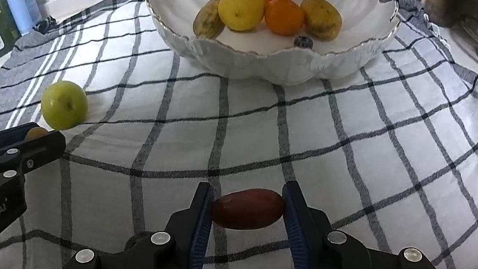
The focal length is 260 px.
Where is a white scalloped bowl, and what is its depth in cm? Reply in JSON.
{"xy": [321, 64], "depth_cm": 18.8}
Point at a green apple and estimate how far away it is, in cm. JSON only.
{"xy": [62, 100], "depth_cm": 18.6}
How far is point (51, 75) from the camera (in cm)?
27.5
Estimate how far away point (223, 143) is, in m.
0.20
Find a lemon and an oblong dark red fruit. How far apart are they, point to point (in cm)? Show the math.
Lemon: pixel (242, 5), depth ≈ 27.1 cm
Oblong dark red fruit: pixel (251, 208), depth ≈ 10.9 cm
Difference across the image ≈ 16.8 cm
Depth difference = 27.1 - 10.9 = 16.2 cm
Total distance = √(difference across the image² + depth difference²) = √(16.8² + 16.2²) = 23.3 cm
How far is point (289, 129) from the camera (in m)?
0.21
